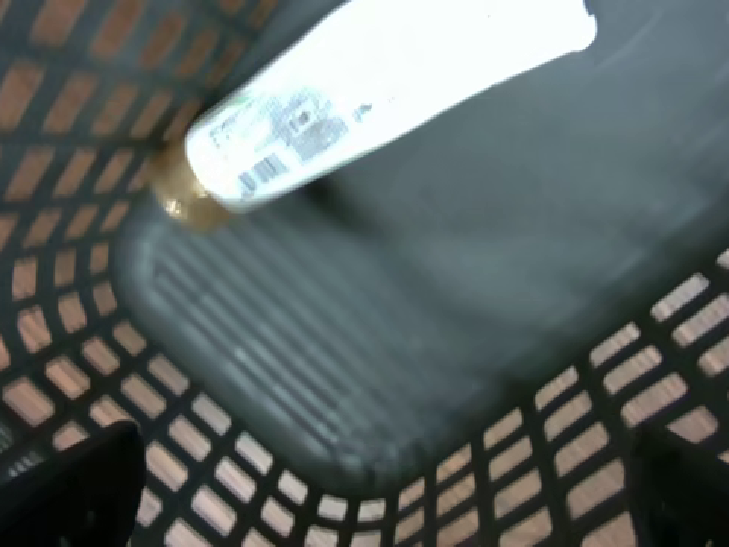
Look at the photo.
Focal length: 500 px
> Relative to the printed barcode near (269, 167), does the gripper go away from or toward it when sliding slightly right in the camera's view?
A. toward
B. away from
B
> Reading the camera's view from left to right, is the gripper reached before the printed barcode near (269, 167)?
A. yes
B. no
B
